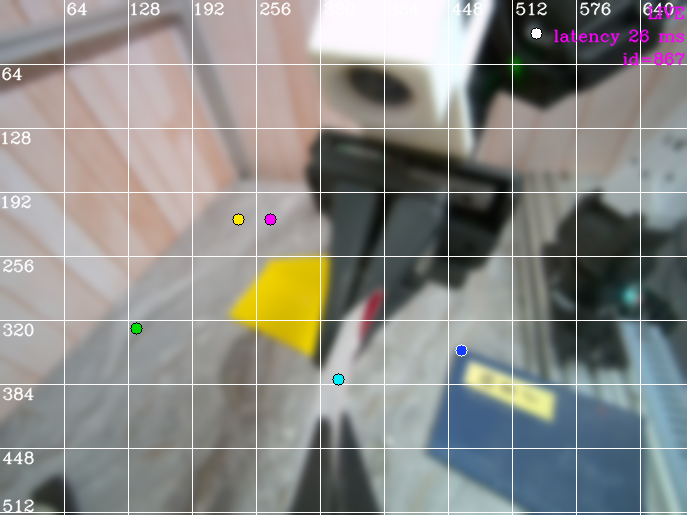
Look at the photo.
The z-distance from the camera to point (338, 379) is 9.6 cm.
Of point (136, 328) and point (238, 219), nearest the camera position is point (136, 328).
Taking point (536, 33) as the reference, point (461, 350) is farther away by 21.9 cm.
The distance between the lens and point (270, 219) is 66.4 cm.
